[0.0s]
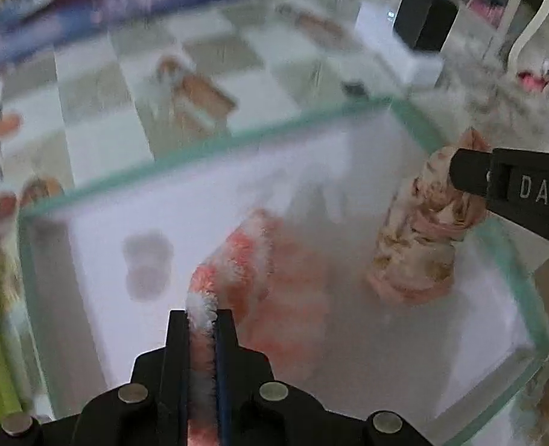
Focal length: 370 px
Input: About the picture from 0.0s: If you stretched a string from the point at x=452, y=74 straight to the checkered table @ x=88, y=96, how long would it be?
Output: 0.393 metres.
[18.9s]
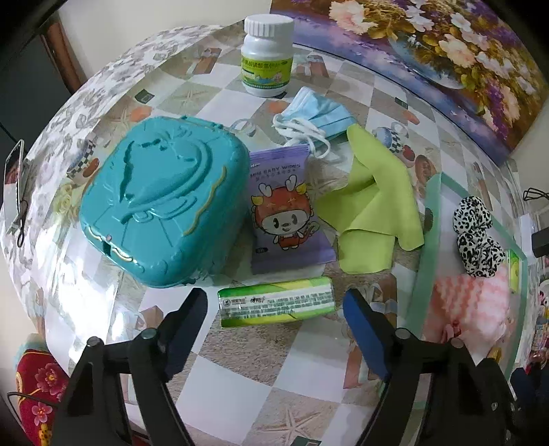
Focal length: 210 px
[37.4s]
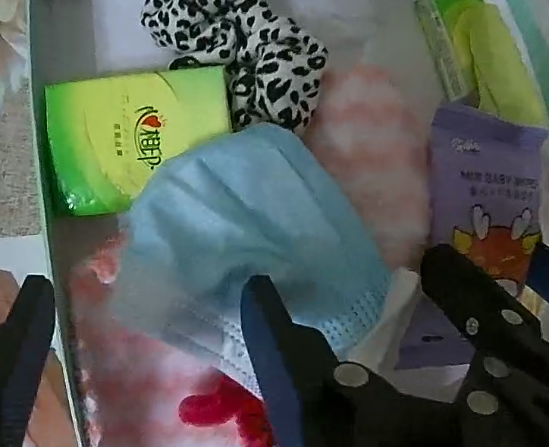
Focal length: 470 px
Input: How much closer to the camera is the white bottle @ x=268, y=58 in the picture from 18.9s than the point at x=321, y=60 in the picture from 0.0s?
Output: 0.177 metres.
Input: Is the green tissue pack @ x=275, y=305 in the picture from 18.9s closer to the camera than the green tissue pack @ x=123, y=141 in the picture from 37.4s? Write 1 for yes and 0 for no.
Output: 1
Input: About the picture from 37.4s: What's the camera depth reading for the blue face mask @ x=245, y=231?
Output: 0.132 metres.
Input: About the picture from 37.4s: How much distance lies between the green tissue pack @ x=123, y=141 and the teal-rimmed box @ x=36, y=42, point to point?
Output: 0.054 metres.
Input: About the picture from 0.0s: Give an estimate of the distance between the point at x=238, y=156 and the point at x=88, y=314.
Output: 0.146 metres.
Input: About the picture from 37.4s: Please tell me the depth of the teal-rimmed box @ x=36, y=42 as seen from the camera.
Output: 0.145 metres.
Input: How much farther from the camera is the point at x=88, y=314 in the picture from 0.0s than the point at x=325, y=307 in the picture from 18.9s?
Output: 0.088 metres.
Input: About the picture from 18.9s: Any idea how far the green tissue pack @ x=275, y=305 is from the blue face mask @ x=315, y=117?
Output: 0.181 metres.
